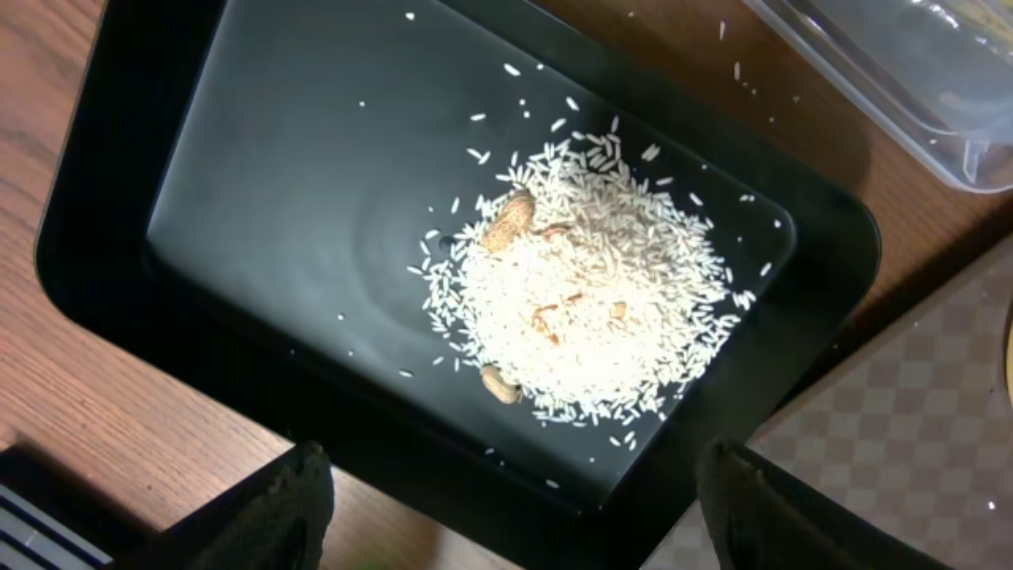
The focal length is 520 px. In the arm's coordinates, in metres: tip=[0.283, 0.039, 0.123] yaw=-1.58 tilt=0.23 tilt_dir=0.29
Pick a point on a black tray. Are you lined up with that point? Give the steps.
Black tray: at (301, 182)
Where the gripper would land: (528, 298)
Error right in the image ≈ -0.099 m
Error up in the image ≈ 0.045 m
Image right, in the arm's axes = (cos(yaw), sin(yaw)) = (cos(-1.58), sin(-1.58)) = (-0.009, -1.000)
Image up, in the arm's axes = (-sin(yaw), cos(yaw)) = (1.000, -0.009)
Move = error right × image right + error up × image up = -0.099 × (-0.009, -1.000) + 0.045 × (1.000, -0.009) = (0.046, 0.099) m
Target = tip + move = (0.283, 0.039) + (0.046, 0.099) = (0.329, 0.138) m
Distance to move = √(0.046² + 0.099²) = 0.109 m
Lined up (within 0.02 m)? 0.109 ≥ 0.02, so no
